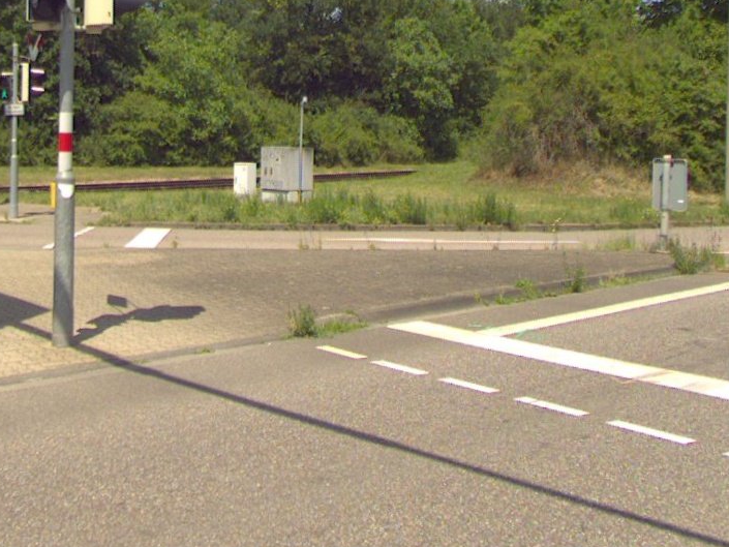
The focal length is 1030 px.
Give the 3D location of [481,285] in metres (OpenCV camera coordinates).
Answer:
(1.22, 0.11, 11.67)

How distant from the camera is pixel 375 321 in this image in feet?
31.7

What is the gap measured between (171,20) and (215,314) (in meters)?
48.1

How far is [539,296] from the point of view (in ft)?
39.0

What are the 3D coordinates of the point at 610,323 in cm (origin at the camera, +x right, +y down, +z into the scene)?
(216, 40, 998)

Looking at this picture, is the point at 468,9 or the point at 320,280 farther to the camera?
the point at 468,9

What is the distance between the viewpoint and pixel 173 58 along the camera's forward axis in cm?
4895

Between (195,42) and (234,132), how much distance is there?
26.6ft

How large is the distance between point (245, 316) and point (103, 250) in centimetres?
556

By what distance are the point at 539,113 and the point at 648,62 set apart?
12.4 feet

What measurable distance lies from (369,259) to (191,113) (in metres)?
36.1

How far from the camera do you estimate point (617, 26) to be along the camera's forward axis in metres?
39.0

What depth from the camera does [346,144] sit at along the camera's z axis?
2188 inches

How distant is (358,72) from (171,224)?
4473 centimetres

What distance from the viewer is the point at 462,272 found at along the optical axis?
12772mm

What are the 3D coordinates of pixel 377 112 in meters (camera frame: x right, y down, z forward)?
(0.72, -8.75, 58.64)

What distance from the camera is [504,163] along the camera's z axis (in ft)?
123

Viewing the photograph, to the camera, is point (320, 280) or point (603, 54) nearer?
point (320, 280)

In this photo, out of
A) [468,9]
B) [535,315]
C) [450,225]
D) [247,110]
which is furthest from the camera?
[468,9]

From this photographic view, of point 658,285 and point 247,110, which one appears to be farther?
point 247,110

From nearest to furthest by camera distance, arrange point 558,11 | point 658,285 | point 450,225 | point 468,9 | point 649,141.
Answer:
1. point 658,285
2. point 450,225
3. point 649,141
4. point 558,11
5. point 468,9

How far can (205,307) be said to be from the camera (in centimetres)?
973

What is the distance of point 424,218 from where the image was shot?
73.1ft
